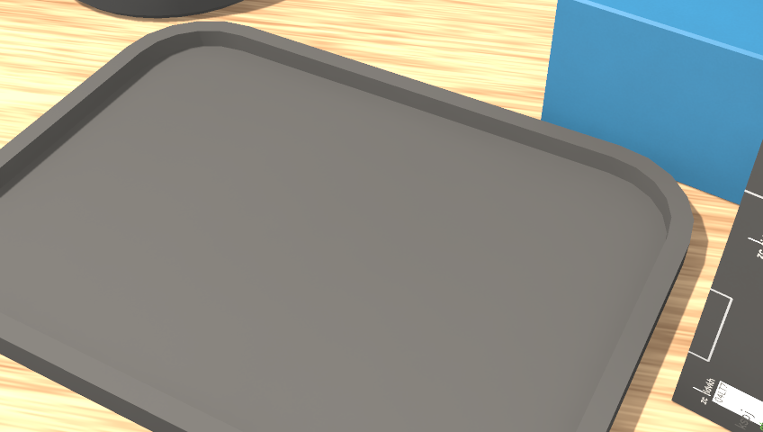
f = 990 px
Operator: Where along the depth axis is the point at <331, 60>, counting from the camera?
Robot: Roughly 16.2 inches.
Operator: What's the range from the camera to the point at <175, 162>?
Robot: It's 15.0 inches away.
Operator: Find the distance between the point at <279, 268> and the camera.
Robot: Approximately 13.4 inches.
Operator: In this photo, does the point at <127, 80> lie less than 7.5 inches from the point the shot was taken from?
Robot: Nope.
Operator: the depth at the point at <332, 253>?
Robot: About 13.6 inches.
